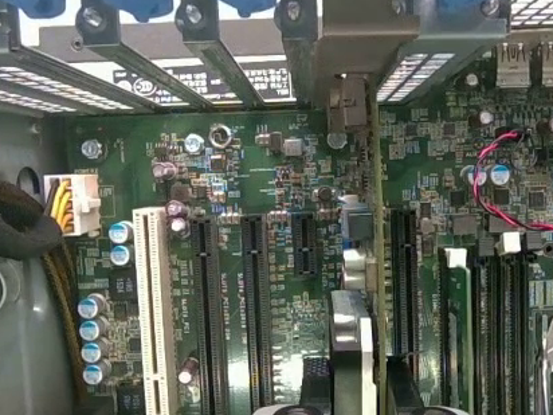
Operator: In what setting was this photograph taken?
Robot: Inside an open computer case.
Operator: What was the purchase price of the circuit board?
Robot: The photo cannot show its price.
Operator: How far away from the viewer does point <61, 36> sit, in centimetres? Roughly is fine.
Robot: 12
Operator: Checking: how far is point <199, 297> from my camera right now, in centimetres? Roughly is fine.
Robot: 22
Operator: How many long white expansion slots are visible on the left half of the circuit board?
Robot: There is one long white expansion slot.
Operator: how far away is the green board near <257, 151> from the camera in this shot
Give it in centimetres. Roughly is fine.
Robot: 22
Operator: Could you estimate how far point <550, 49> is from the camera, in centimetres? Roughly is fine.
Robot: 19
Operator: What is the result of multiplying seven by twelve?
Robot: Eighty-four.
